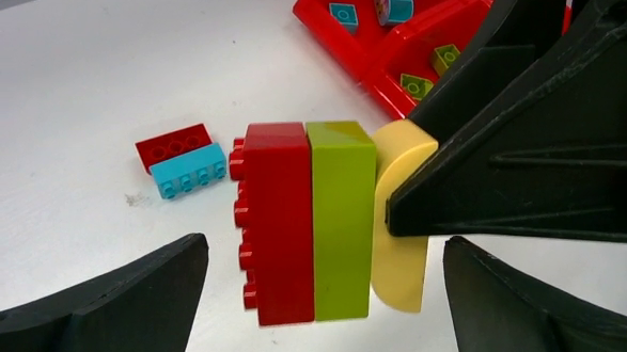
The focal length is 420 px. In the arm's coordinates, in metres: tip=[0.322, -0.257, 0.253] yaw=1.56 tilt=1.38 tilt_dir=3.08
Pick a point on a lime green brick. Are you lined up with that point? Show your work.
Lime green brick: at (343, 152)
Where the gripper would land if lowered vertically: (322, 243)
Gap right in the image ~ -0.002 m
Gap up in the image ~ 0.012 m
Image right, in the arm's axes = (cos(yaw), sin(yaw)) = (cos(1.56), sin(1.56)) = (0.011, 1.000)
Image up, in the arm's axes = (-sin(yaw), cos(yaw)) = (-1.000, 0.011)
Move = gap right * image right + gap up * image up = -0.002 * (0.011, 1.000) + 0.012 * (-1.000, 0.011) = (-0.012, -0.002) m
Goal = tip + move = (0.322, -0.257) + (-0.012, -0.002) = (0.310, -0.259) m
Distance to move = sqrt((-0.012)**2 + (-0.002)**2) = 0.012 m
Lined up (within 0.02 m)? 0.012 < 0.02, so yes
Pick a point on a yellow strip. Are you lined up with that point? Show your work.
Yellow strip: at (404, 146)
Where the gripper would land if lowered vertically: (322, 243)
Gap right in the image ~ 0.018 m
Gap up in the image ~ 0.018 m
Image right, in the arm's axes = (cos(yaw), sin(yaw)) = (cos(1.56), sin(1.56)) = (0.011, 1.000)
Image up, in the arm's axes = (-sin(yaw), cos(yaw)) = (-1.000, 0.011)
Move = gap right * image right + gap up * image up = 0.018 * (0.011, 1.000) + 0.018 * (-1.000, 0.011) = (-0.018, 0.018) m
Goal = tip + move = (0.322, -0.257) + (-0.018, 0.018) = (0.304, -0.239) m
Distance to move = sqrt((-0.018)**2 + 0.018**2) = 0.025 m
Lined up (within 0.02 m)? 0.025 >= 0.02, so no
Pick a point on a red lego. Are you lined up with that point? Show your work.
Red lego: at (269, 160)
Where the gripper would land if lowered vertically: (322, 243)
Gap right in the image ~ -0.023 m
Gap up in the image ~ 0.009 m
Image right, in the arm's axes = (cos(yaw), sin(yaw)) = (cos(1.56), sin(1.56)) = (0.011, 1.000)
Image up, in the arm's axes = (-sin(yaw), cos(yaw)) = (-1.000, 0.011)
Move = gap right * image right + gap up * image up = -0.023 * (0.011, 1.000) + 0.009 * (-1.000, 0.011) = (-0.009, -0.023) m
Goal = tip + move = (0.322, -0.257) + (-0.009, -0.023) = (0.313, -0.280) m
Distance to move = sqrt((-0.009)**2 + (-0.023)**2) = 0.025 m
Lined up (within 0.02 m)? 0.025 >= 0.02, so no
